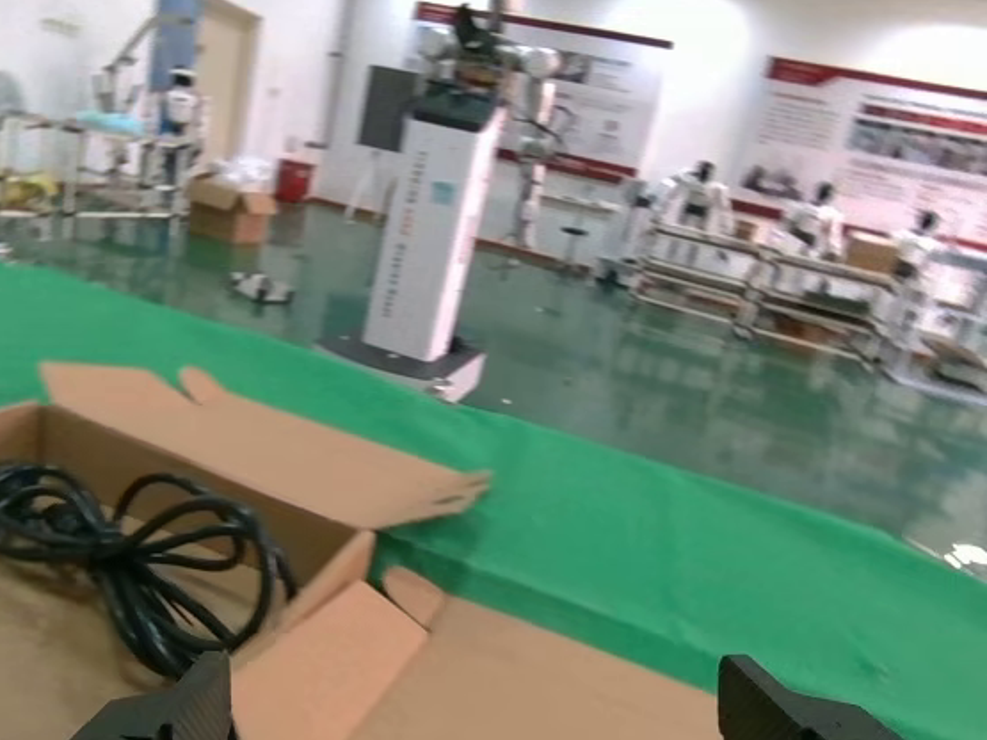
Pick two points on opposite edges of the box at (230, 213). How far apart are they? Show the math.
Physical span ~ 60.7 cm
Edges: (190, 202), (267, 224)
Span in the image = sqrt((267 - 190)**2 + (224 - 202)**2) = 80 px
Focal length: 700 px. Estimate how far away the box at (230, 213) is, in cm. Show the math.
Distance = focal length * physical span / span in the image = 700 * 60.7 / 80 = 531.1 cm
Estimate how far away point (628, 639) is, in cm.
42.9
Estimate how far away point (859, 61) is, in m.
5.603
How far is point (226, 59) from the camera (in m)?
6.408
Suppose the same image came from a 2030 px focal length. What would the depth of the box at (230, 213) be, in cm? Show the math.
Distance = focal length * physical span / span in the image = 2030 * 60.7 / 80 = 1540.3 cm
